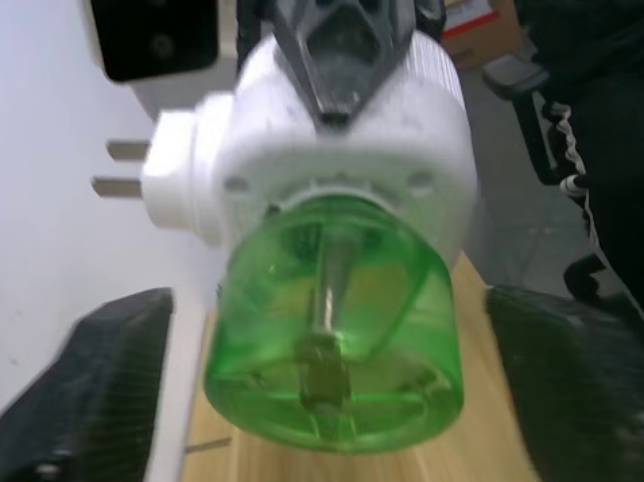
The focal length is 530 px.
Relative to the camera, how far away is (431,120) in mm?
101

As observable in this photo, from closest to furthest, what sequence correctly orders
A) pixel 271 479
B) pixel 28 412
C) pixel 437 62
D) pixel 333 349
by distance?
pixel 28 412 < pixel 333 349 < pixel 437 62 < pixel 271 479

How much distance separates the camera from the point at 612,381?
6.8 cm

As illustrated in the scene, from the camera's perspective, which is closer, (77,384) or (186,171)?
(77,384)

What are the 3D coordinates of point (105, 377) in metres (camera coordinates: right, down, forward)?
(-0.028, 0.017, 0.065)

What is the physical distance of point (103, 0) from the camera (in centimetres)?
15.6

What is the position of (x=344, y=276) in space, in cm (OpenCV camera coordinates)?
(0.4, 0.6, 9.1)

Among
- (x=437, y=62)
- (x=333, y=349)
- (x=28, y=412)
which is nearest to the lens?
(x=28, y=412)

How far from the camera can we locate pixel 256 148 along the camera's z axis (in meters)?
0.097

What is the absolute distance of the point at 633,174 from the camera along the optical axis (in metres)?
0.967

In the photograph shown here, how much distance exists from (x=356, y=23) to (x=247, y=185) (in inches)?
1.47

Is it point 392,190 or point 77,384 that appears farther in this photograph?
point 392,190

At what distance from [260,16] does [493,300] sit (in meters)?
0.109

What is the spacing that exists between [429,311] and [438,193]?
26 millimetres

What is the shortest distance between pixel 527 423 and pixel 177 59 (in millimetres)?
150

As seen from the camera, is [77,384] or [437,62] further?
[437,62]

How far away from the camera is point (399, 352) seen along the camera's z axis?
0.281ft

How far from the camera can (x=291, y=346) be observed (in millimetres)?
85

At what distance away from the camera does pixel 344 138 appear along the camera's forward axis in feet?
0.313

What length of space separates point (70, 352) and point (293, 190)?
0.051 m

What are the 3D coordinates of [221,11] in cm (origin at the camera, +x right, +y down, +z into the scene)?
(-3.4, -7.6, 17.7)

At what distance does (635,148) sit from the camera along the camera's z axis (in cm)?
97.0

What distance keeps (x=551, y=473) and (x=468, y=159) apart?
57 millimetres
